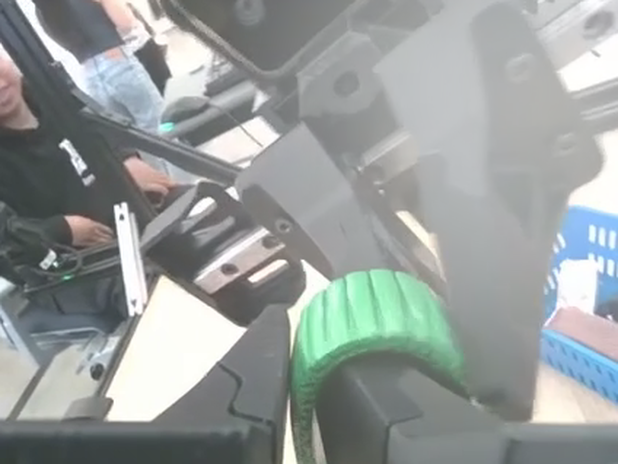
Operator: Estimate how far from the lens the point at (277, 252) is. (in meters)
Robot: 0.164 metres
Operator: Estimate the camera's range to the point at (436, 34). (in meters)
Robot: 0.105 metres
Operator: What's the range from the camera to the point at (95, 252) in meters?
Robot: 0.751 metres
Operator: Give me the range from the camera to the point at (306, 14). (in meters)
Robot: 0.129 metres
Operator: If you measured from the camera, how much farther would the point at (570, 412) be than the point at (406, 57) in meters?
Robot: 0.208 metres
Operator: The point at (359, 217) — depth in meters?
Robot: 0.112 metres
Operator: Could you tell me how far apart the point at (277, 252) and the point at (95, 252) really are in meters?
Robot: 0.680 metres
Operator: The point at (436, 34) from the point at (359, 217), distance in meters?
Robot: 0.042 metres
